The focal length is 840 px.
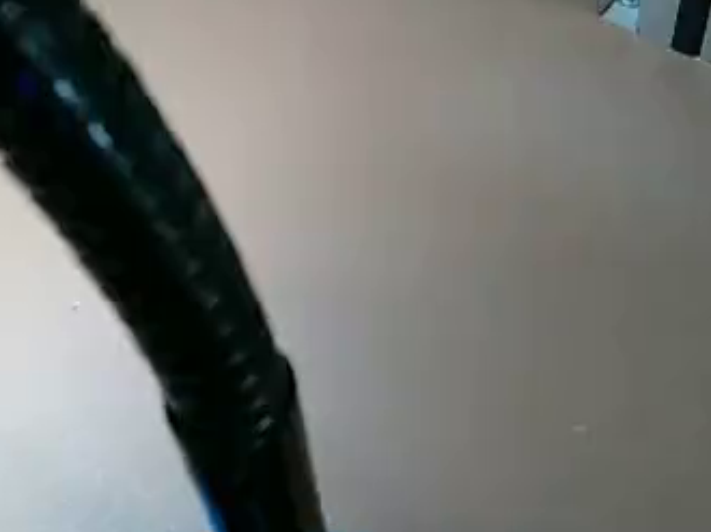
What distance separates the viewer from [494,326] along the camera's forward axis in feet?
0.76

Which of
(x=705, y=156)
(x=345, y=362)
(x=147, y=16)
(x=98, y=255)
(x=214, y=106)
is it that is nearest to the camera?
(x=98, y=255)

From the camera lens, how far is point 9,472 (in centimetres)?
22.4

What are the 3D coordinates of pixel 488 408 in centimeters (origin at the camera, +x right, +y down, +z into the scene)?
(3.5, 3.7, 21.7)

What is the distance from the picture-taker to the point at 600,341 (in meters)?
0.22

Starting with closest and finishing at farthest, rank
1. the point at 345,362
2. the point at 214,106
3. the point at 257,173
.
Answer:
the point at 345,362
the point at 257,173
the point at 214,106

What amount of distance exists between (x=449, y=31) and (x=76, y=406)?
189mm

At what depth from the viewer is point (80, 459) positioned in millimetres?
224

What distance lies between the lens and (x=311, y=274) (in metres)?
0.25

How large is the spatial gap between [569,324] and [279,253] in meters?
0.09

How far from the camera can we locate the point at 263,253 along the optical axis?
260 millimetres

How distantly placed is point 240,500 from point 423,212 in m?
0.19

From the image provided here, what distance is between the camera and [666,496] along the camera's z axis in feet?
0.64

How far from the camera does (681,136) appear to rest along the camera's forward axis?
0.27 metres

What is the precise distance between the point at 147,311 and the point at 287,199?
8.52 inches

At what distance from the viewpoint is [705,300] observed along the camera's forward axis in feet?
0.75

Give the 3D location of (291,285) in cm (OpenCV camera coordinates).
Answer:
(-1.9, 0.6, 25.1)

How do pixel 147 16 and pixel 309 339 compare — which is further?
pixel 147 16

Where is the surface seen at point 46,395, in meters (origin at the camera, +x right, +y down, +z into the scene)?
(-0.088, 0.037, 0.238)

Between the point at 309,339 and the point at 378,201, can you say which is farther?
the point at 378,201

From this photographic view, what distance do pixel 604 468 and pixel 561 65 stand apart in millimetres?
152

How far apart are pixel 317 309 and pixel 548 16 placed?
15.0 cm

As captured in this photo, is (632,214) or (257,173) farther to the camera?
(257,173)
